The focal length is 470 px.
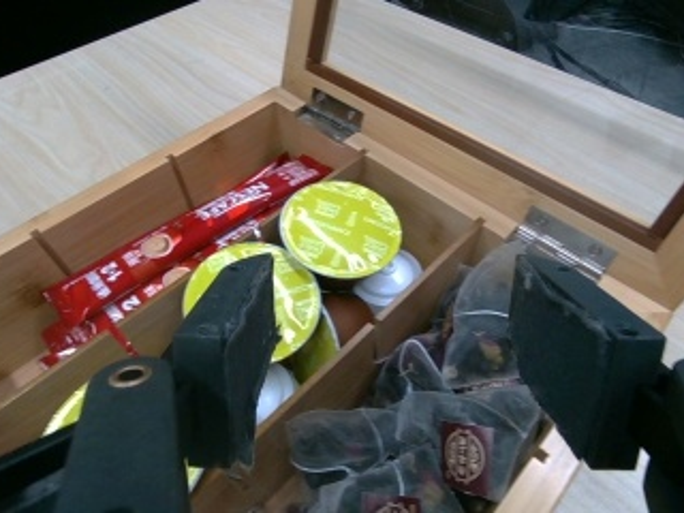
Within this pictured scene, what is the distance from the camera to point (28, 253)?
208 millimetres

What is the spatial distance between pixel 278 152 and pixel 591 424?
0.811 ft

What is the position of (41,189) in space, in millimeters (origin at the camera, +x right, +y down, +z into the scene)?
(-215, -48, 336)

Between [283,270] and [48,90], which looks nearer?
[283,270]

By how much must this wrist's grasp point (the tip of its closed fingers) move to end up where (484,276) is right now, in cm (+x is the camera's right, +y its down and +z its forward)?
(4.5, 0.2, 6.9)

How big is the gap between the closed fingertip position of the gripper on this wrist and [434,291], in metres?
0.093

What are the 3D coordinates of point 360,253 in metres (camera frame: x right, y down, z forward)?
(0.008, -0.001, 0.197)

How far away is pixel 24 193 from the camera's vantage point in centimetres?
33.3

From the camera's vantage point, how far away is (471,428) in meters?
0.149

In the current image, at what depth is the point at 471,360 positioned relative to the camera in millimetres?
175

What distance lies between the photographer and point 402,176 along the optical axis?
0.220 metres

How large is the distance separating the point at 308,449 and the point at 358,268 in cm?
7.2

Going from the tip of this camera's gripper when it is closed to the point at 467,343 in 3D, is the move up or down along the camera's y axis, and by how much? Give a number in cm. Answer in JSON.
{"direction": "down", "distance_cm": 2.6}

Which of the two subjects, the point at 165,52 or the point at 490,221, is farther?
the point at 165,52

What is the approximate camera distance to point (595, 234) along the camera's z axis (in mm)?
184

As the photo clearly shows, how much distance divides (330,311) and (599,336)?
132mm

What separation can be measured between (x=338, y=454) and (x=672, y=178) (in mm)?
158

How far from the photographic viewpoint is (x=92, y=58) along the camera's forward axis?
44.8 cm

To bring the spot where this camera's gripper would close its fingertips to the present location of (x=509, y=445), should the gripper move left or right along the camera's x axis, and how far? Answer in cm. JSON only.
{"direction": "right", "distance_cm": 4.2}

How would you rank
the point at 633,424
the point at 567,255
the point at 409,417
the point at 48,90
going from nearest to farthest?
the point at 633,424 → the point at 409,417 → the point at 567,255 → the point at 48,90

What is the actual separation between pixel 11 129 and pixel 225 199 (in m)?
0.264

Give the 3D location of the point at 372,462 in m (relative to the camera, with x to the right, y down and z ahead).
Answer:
(0.011, 0.071, 0.160)

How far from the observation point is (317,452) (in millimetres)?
165

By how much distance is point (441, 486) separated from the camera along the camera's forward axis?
0.151 metres

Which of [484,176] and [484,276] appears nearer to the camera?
[484,276]

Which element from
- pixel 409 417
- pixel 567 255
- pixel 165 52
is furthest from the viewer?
pixel 165 52

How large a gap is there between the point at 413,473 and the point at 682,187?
0.136 metres
